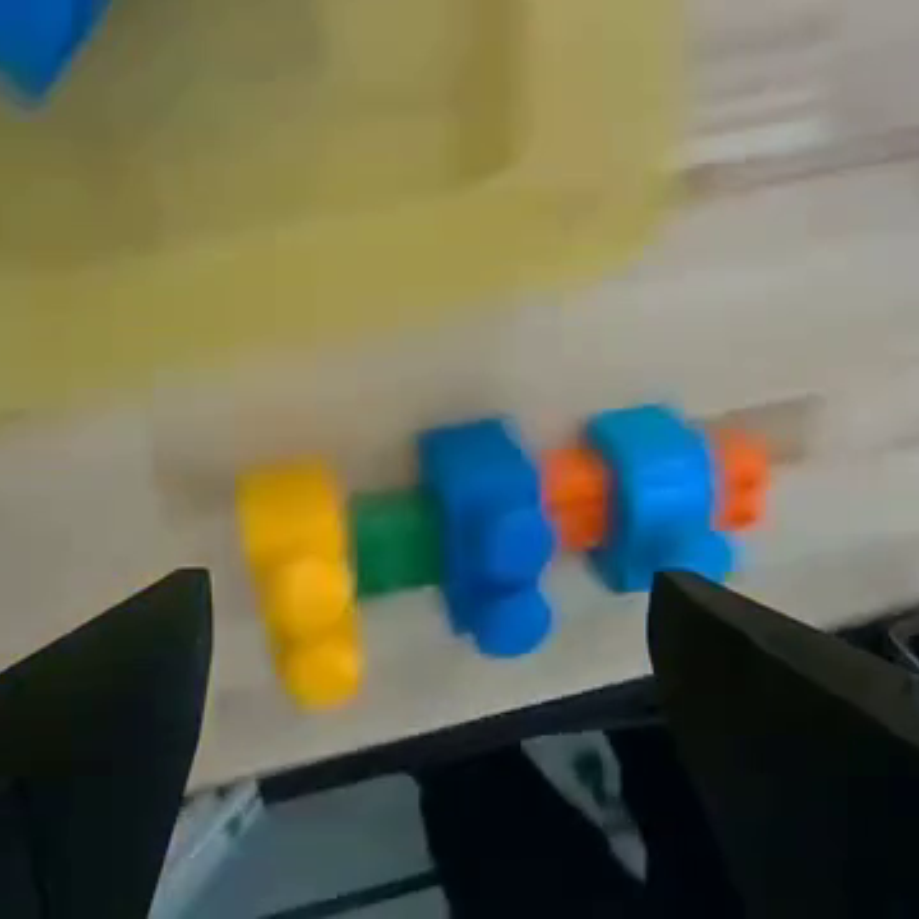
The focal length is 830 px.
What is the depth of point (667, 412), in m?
0.296
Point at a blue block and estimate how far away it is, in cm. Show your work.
Location: (478, 473)
Endpoints: (472, 424), (515, 655)
Size in pixels = sqrt((515 - 472)^2 + (655 - 424)^2) = 235 px
Actual size: about 7.8 cm
Distance from the camera = focal length * actual size / size in pixels = 830 * 7.8 / 235 = 27.5 cm
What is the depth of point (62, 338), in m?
0.252
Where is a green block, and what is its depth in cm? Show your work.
Location: (394, 514)
Endpoints: (391, 494), (400, 590)
Size in pixels = sqrt((400 - 391)^2 + (590 - 494)^2) = 96 px
Actual size: about 3.4 cm
Distance from the camera = focal length * actual size / size in pixels = 830 * 3.4 / 96 = 29.4 cm
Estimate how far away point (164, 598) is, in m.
0.094
